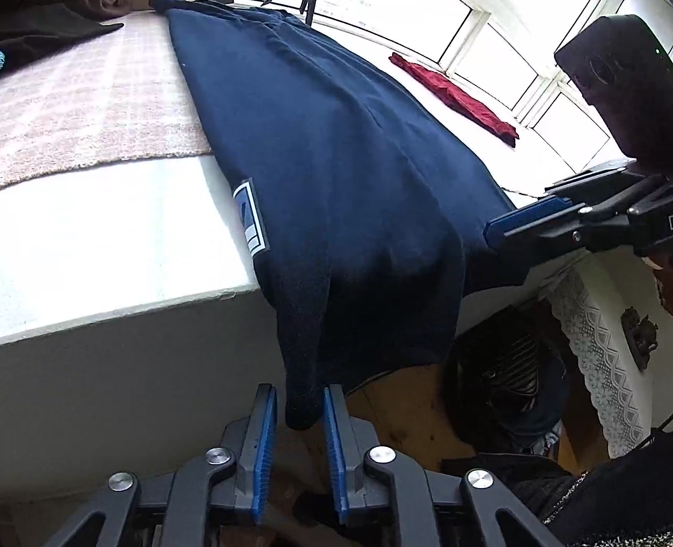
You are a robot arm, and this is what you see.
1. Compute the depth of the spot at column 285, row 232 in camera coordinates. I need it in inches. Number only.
4.5
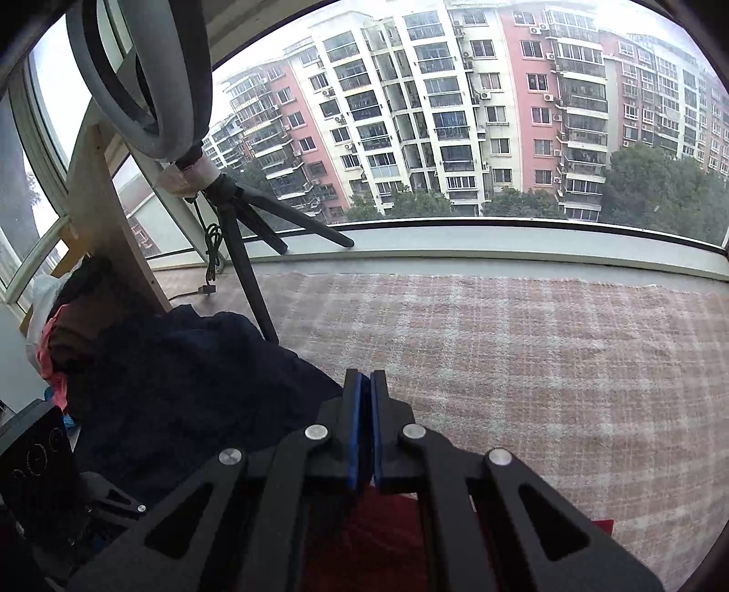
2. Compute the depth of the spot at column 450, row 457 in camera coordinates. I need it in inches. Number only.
2.4
